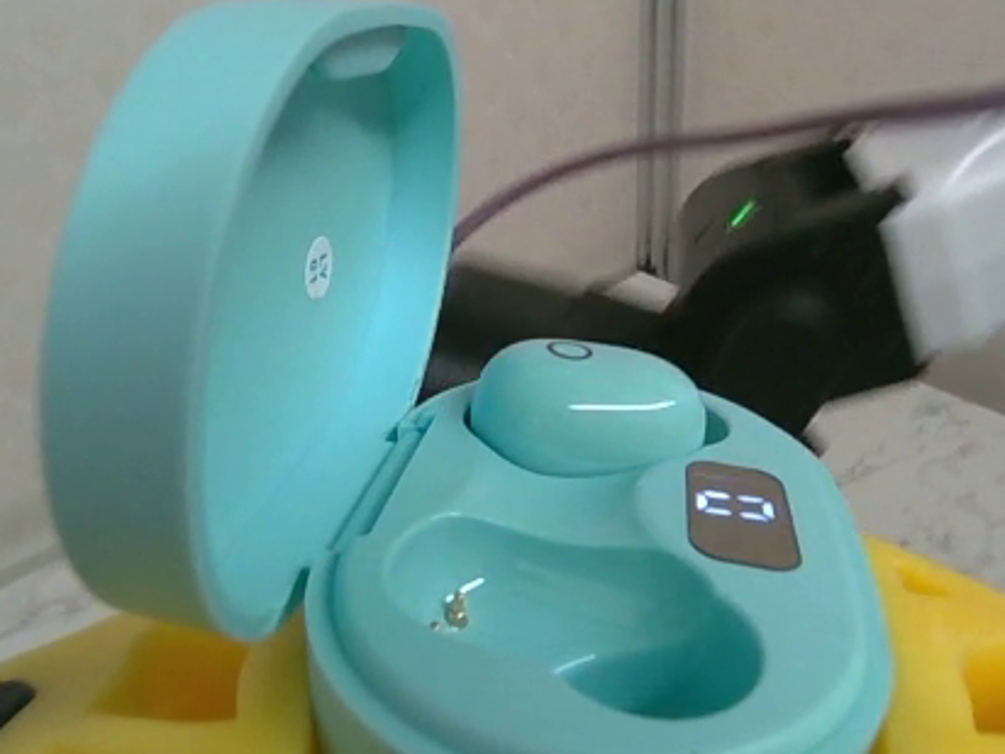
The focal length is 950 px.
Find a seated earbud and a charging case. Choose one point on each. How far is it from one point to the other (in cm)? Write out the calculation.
Seated earbud: pixel (567, 408), depth ≈ 7.8 cm
Charging case: pixel (584, 591), depth ≈ 6.7 cm
Gap across the image ≈ 1.2 cm
Depth gap = 7.8 - 6.7 = 1.1 cm
Straight-line distance = √(gap across the image² + depth gap²) = √(1.2² + 1.1²) = 1.6 cm
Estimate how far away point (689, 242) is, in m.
0.29
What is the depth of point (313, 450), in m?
0.08
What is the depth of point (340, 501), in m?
0.07
